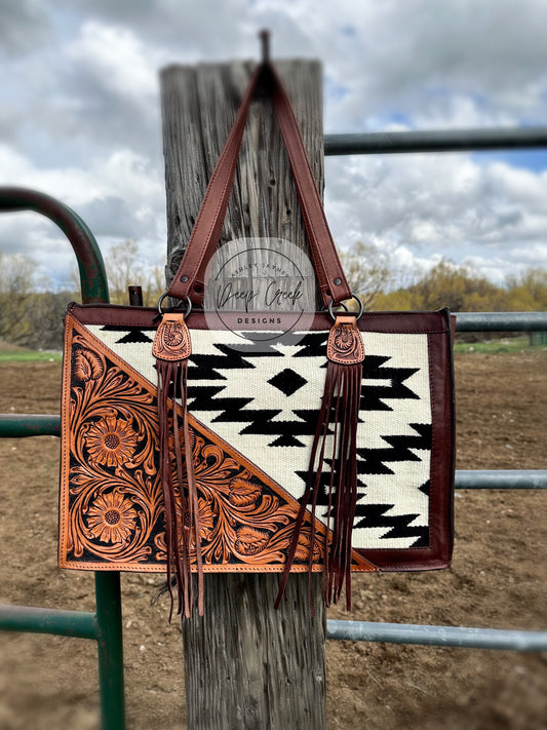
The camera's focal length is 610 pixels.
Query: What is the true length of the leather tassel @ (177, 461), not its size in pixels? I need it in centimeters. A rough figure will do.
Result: 33
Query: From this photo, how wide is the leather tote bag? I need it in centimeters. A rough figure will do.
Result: 43
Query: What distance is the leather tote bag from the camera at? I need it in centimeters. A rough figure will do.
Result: 67
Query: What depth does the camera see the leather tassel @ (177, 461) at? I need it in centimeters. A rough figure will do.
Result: 65
